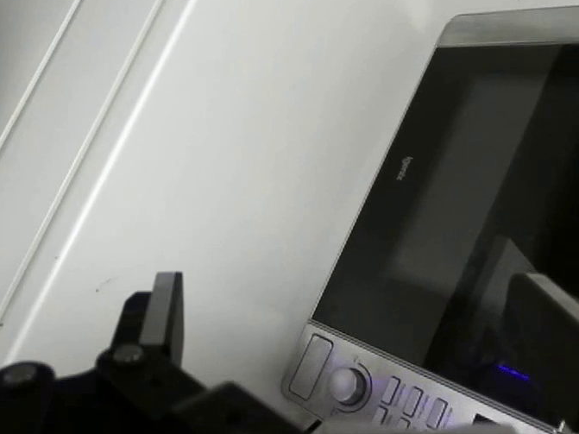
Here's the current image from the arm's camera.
Of the surface at column 466, row 2 and the surface at column 538, row 135, the more remote from the camera is the surface at column 466, row 2.
The silver microwave at column 483, row 187 sits 0.549 meters from the camera.
The depth of the surface at column 396, row 249 minus the depth of the surface at column 224, row 409 comes out to 0.481 meters.
The Euclidean distance from the surface at column 552, row 72 to the surface at column 108, row 110 measures 0.393 meters.
Between the silver microwave at column 483, row 187 and the surface at column 396, row 249, the distance is 0.095 meters.
Out of the surface at column 552, row 72 and the surface at column 488, row 375, the one further from the camera is the surface at column 552, row 72.
